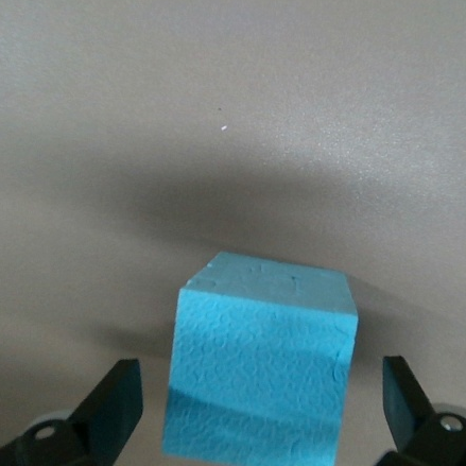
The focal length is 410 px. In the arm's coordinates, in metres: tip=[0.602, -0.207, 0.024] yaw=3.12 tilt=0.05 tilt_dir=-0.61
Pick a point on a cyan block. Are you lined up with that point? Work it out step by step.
Cyan block: pixel (260, 372)
Spot straight below the gripper: (263, 362)
Gap right in the picture ≈ 0.003 m
Gap up in the picture ≈ 0.014 m, ignoring height (the point only appears below the landing spot because of the viewpoint)
Picture right, in the arm's axes = (cos(yaw), sin(yaw)) = (cos(3.12), sin(3.12)) = (-1.000, 0.022)
Picture up, in the arm's axes = (-sin(yaw), cos(yaw)) = (-0.022, -1.000)
Move = gap right × picture right + gap up × picture up = 0.003 × (-1.000, 0.022) + 0.014 × (-0.022, -1.000) = (-0.003, -0.014) m
Goal = tip + move = (0.602, -0.207) + (-0.003, -0.014) = (0.599, -0.221) m
Distance to move = √((-0.003)² + (-0.014)²) = 0.014 m
Lined up (within 0.02 m)? 0.014 < 0.02, so yes
